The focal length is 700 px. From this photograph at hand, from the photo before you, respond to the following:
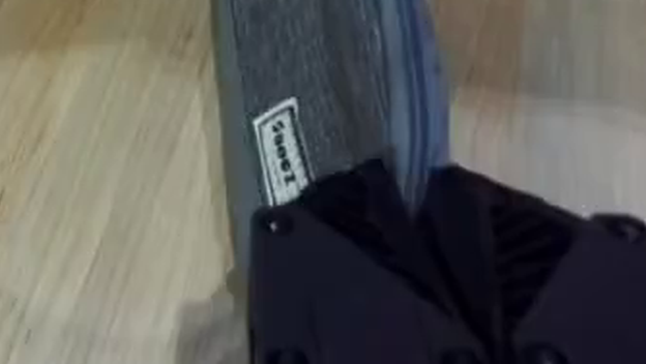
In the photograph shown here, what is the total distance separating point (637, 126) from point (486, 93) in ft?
0.233

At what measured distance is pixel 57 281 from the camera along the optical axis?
0.799ft

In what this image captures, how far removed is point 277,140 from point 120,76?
87 millimetres

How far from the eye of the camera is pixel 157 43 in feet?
0.961

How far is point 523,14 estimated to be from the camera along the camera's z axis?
1.147ft

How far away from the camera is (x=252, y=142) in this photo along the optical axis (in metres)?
0.246

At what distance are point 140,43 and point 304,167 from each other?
108 millimetres

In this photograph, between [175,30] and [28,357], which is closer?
[28,357]

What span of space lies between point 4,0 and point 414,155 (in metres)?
0.190

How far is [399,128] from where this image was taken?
213 millimetres

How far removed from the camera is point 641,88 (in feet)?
1.140

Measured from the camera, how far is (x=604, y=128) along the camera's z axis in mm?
332

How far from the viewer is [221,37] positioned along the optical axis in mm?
284

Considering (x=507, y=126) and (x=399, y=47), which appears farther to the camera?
(x=507, y=126)

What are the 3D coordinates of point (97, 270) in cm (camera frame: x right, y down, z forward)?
(-8.1, 3.2, 24.9)

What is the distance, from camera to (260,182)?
241 mm

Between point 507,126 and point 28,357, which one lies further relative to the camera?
point 507,126

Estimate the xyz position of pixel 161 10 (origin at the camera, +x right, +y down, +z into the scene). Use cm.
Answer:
(-7.1, -7.5, 30.0)

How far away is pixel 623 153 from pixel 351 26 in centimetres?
17.2

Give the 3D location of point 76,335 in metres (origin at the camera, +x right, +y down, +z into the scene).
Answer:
(-0.085, 0.053, 0.238)

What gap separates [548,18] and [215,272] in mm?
208

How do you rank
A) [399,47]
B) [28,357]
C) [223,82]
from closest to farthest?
[399,47]
[28,357]
[223,82]

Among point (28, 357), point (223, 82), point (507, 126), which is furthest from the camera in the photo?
point (507, 126)
